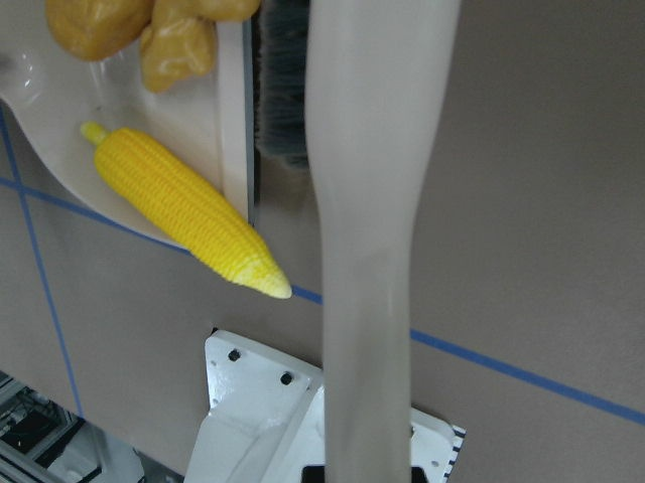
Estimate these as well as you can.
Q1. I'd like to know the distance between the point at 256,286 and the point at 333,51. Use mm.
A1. 244 mm

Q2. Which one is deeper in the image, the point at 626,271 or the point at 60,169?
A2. the point at 60,169

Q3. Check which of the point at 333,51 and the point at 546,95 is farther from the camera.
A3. the point at 546,95

